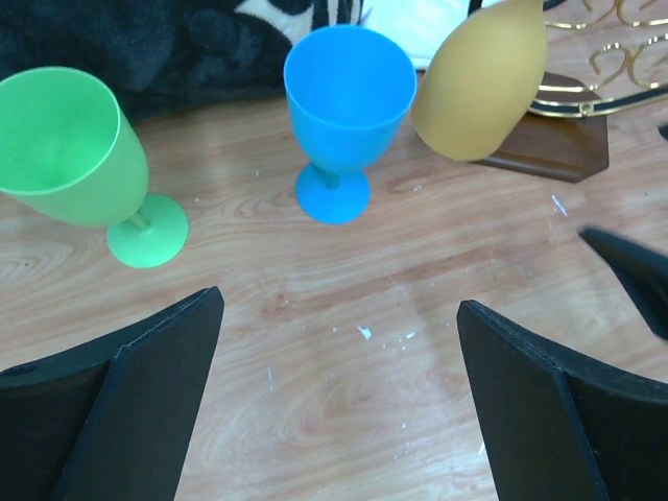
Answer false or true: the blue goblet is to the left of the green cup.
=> false
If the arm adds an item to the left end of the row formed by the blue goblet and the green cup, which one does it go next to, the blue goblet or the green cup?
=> the green cup
